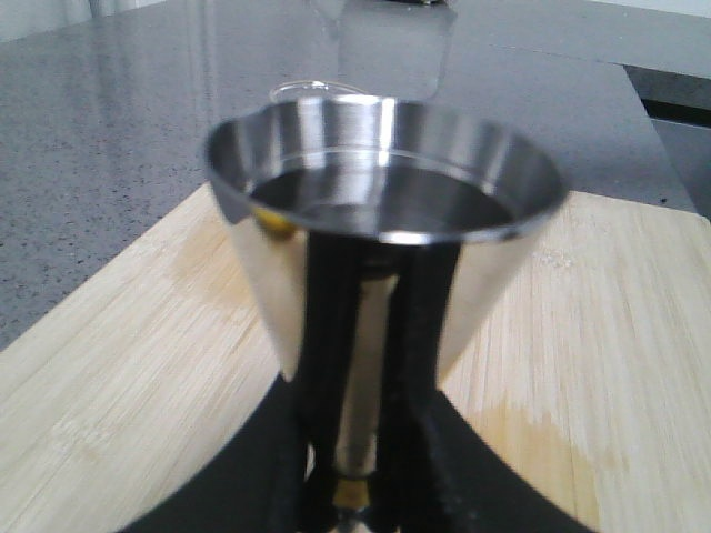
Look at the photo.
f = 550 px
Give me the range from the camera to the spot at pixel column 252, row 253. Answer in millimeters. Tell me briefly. 69 millimeters or so.
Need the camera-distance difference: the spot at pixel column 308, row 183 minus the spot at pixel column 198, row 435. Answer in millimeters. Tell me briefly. Approximately -62 millimeters.
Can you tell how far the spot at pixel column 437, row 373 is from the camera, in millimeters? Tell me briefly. It's roughly 77 millimeters from the lens.
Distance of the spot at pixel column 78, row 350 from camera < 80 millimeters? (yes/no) No.
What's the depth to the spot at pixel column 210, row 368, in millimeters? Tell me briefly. About 191 millimeters from the camera.
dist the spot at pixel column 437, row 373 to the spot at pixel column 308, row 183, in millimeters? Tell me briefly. Approximately 46 millimeters.
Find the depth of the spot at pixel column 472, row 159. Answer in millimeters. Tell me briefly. 107 millimeters.
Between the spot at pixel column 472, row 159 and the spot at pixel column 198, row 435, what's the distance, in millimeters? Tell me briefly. Around 120 millimeters.
